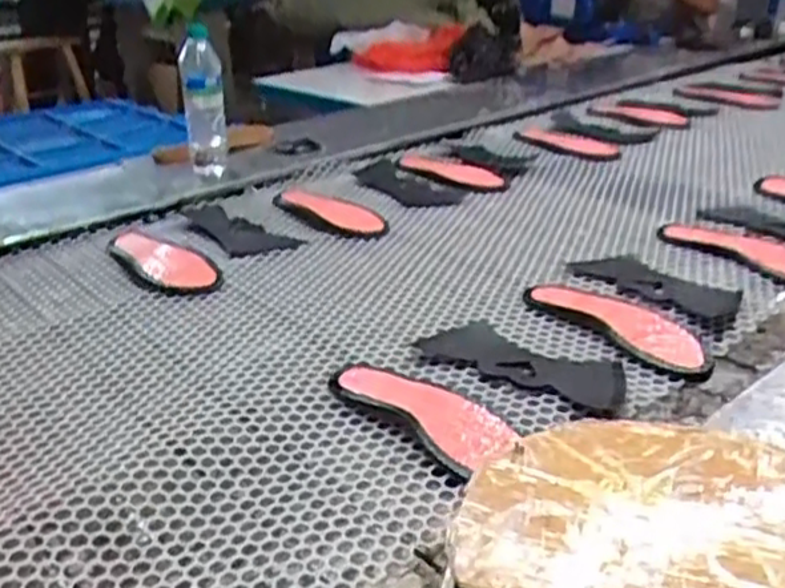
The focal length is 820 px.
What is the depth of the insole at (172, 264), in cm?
105.0
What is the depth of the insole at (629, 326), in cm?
85.9
